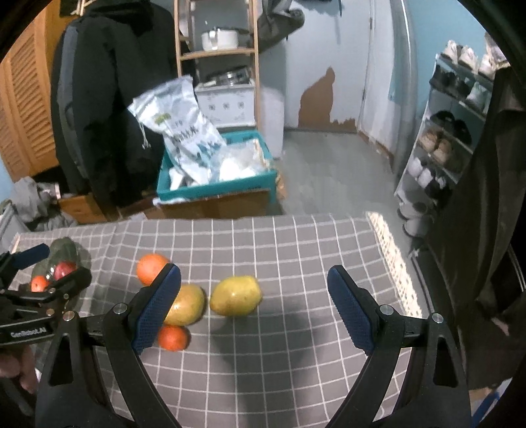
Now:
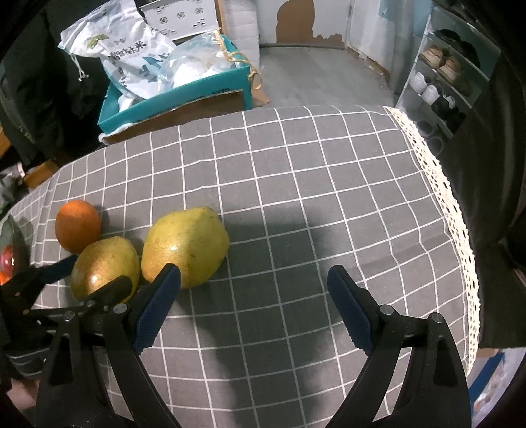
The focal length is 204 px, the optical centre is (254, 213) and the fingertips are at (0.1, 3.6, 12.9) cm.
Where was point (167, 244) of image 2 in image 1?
[233, 291]
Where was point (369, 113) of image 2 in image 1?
[353, 221]
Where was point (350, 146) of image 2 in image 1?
[337, 244]
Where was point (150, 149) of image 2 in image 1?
[211, 231]
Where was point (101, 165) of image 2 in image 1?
[170, 232]
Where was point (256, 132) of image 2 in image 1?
[280, 233]
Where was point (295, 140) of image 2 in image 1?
[303, 239]
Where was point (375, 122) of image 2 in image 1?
[357, 227]
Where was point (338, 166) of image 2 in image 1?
[328, 257]
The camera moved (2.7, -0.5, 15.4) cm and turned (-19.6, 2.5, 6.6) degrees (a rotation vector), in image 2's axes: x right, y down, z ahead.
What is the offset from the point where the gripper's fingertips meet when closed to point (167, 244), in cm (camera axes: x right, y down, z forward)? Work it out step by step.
Match in image 1: (233, 291)
Lens distortion: too large to triangulate
Depth by eye ≈ 13.7 cm
Right of the camera ≈ -6.3 cm
Down from the camera ≈ 2.3 cm
Offset = (right, down, depth) - fingertips = (-6.3, 2.3, 13.7) - (0.1, 3.6, 12.9) = (-6.4, -1.3, 0.8) cm
Would the fingertips close on that exact spot? no
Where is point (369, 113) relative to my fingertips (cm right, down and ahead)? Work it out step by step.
Match in image 1: (353, 221)
Lens distortion: too large to triangulate
Depth by eye ≈ 21.4 cm
Right of the camera ≈ 15.3 cm
Down from the camera ≈ -13.3 cm
Offset = (right, down, depth) - fingertips = (15.3, -13.3, 21.4) - (0.1, 3.6, 12.9) = (15.2, -16.9, 8.5) cm
Would the fingertips close on that exact spot? no
